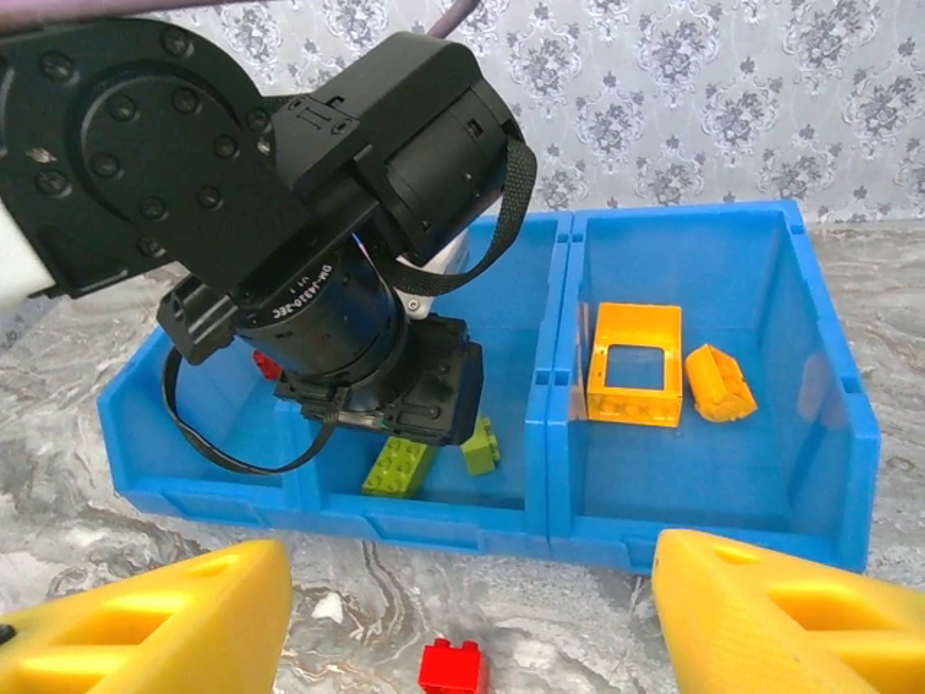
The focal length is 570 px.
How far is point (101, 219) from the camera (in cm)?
13.4
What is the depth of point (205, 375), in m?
0.459
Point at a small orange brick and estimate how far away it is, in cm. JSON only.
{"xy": [719, 385], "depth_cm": 38.5}
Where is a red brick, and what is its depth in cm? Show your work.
Location: (453, 668)
Edges: (421, 665), (486, 665)
Size in the image = 486 − 421 = 65 px
Physical size ≈ 3.4 cm
Depth = focal length × physical size / size in the image = 570 × 3.4 / 65 = 29.8 cm
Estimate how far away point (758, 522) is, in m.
0.344
